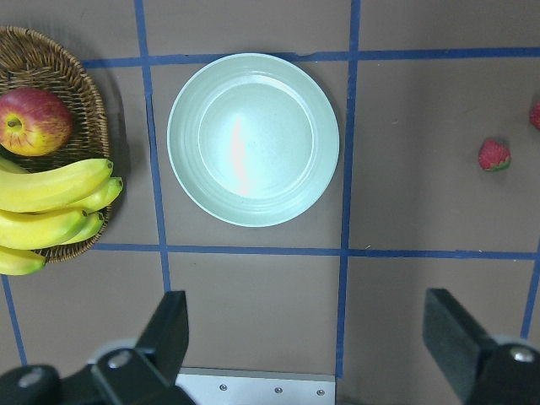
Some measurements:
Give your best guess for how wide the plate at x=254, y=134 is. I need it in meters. 0.198 meters
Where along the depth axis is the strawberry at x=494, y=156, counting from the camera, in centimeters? 43.2 centimeters
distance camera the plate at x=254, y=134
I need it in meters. 0.466 meters
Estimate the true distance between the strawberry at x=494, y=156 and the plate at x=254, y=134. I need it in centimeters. 26.8 centimeters
